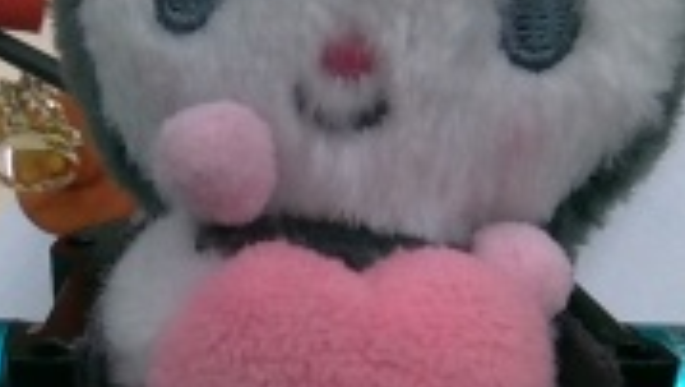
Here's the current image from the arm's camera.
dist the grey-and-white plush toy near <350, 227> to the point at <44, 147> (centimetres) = 13
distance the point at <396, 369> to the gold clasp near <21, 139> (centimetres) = 15
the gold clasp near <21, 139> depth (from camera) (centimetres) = 19
